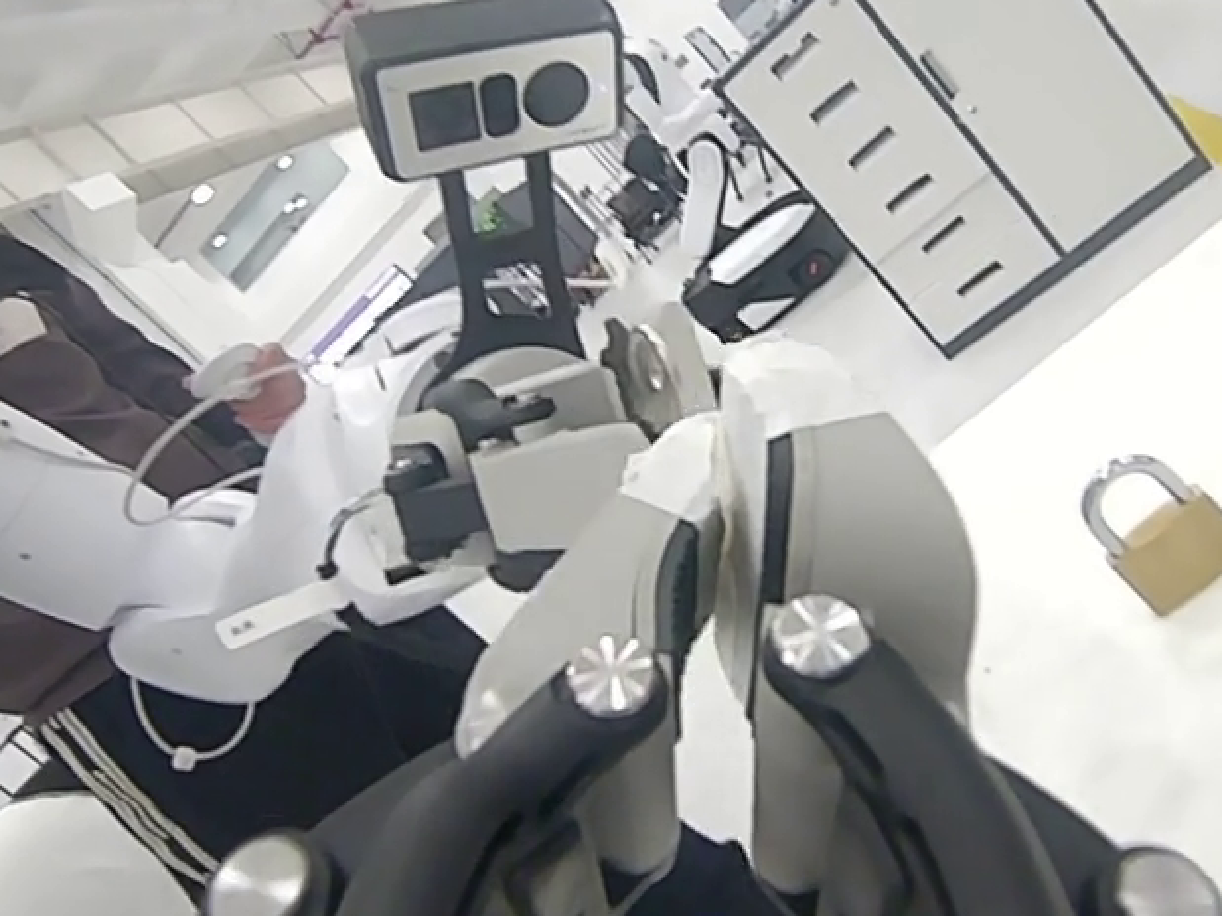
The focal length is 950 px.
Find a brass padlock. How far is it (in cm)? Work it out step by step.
Position in the image: (1177, 551)
Edges: (1114, 566), (1197, 490)
Size in pixels = sqrt((1197 - 1114)^2 + (566 - 490)^2) = 113 px
True size: about 4.1 cm
Depth = focal length * true size / size in pixels = 950 * 4.1 / 113 = 34.5 cm
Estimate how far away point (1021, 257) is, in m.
2.029
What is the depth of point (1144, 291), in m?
0.536
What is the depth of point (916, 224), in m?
2.040
